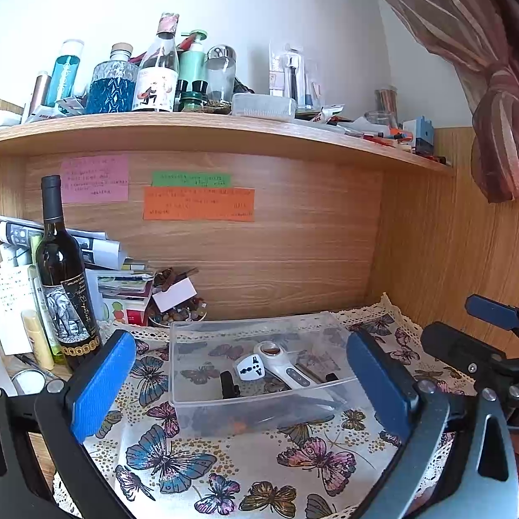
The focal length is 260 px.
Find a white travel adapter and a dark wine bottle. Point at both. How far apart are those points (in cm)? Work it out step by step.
White travel adapter: at (251, 366), depth: about 32.8 cm
Dark wine bottle: at (65, 282), depth: about 25.9 cm
Gap across the image: about 25.8 cm
Depth gap = 32.8 - 25.9 = 6.9 cm
Straight-line distance = sqrt(gap across the image^2 + depth gap^2) = sqrt(25.8^2 + 6.9^2) = 26.7 cm
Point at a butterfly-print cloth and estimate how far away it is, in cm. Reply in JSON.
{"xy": [175, 461], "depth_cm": 20.3}
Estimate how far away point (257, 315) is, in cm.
55.0
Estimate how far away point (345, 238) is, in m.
0.547
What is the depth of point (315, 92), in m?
0.403
